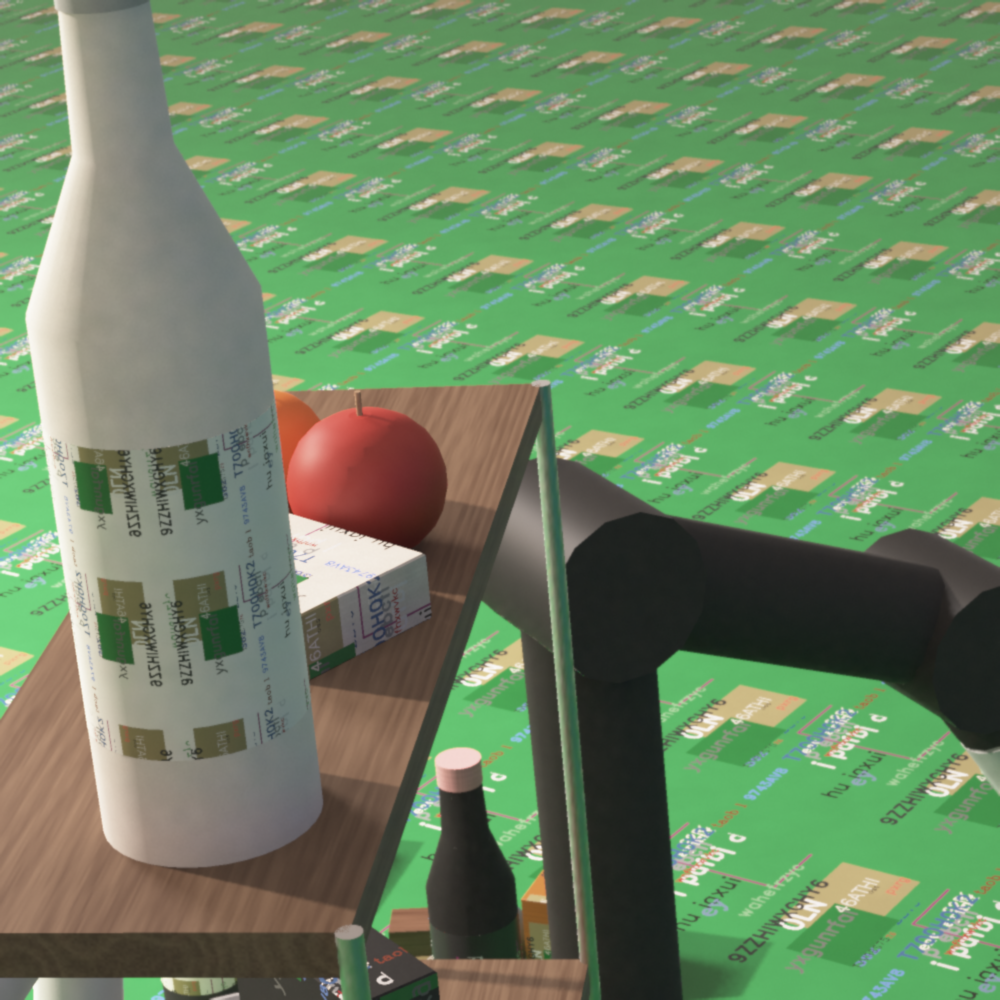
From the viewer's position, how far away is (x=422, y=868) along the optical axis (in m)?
2.295

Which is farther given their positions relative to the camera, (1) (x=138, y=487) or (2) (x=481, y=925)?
(2) (x=481, y=925)

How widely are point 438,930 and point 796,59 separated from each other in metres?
2.710

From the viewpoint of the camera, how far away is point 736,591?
5.473 feet

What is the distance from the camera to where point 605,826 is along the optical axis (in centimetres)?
166.4

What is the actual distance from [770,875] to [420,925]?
0.887 feet

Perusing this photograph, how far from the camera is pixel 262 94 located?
455.0 centimetres

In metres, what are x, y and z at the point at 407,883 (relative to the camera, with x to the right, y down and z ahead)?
(-0.070, 0.292, 2.276)

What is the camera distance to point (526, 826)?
7.687ft

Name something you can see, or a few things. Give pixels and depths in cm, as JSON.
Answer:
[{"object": "bottle", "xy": [469, 871], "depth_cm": 196.1}]

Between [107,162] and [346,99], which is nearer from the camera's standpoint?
[107,162]

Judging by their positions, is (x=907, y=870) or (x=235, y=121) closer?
(x=907, y=870)

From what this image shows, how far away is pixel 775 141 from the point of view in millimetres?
4076

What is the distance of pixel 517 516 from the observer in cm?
162.4

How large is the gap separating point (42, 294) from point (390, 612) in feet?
0.829

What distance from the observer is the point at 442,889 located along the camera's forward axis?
1969 millimetres

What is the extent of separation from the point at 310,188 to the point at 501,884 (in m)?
2.204

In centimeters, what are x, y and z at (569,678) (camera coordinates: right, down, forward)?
(3.4, 8.7, 145.6)
